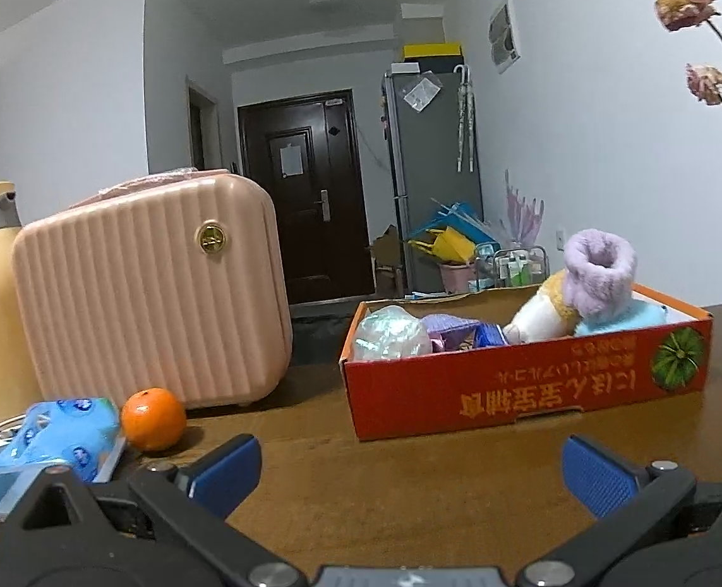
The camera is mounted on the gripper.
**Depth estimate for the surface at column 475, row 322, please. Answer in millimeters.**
452 mm

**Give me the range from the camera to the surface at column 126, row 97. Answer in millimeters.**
2397 mm

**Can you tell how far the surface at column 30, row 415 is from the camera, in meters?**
0.341 m

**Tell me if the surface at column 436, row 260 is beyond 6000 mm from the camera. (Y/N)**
N

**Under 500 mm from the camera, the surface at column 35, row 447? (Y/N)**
Y

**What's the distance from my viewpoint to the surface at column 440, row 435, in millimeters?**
369 mm

